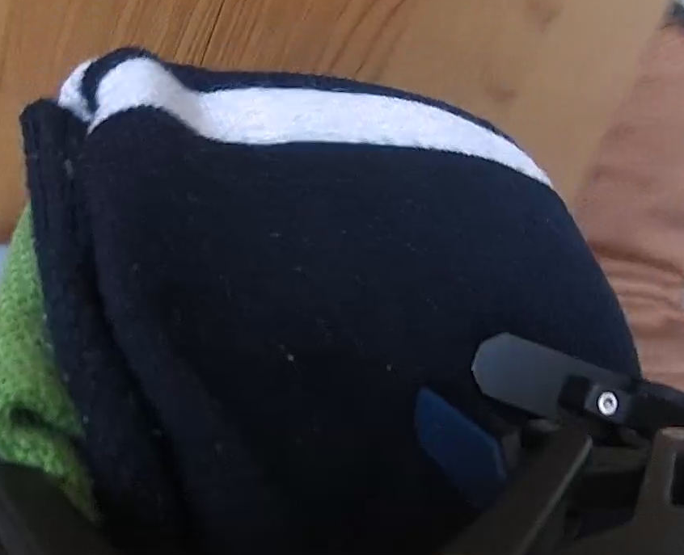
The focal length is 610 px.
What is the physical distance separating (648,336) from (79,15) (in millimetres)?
481

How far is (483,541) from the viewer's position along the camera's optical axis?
69 millimetres

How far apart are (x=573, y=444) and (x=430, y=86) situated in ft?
0.788

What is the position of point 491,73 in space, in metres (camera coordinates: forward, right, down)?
(0.308, 0.082, -0.108)

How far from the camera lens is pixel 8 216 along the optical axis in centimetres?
25.0

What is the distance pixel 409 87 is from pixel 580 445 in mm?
235

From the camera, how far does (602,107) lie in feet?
1.164

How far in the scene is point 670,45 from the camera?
347 millimetres

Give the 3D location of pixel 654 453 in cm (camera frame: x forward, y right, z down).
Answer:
(8.8, 5.2, 2.9)

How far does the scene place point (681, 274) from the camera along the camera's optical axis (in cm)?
58.3

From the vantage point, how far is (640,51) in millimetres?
334

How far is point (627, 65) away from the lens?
1.112ft

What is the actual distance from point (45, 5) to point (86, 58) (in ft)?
0.097

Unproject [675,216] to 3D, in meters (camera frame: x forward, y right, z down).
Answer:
(0.492, 0.306, -0.052)

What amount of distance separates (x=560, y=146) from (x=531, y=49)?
78 millimetres

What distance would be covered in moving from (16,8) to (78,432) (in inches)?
7.38

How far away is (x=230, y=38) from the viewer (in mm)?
242

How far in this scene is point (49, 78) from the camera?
219mm
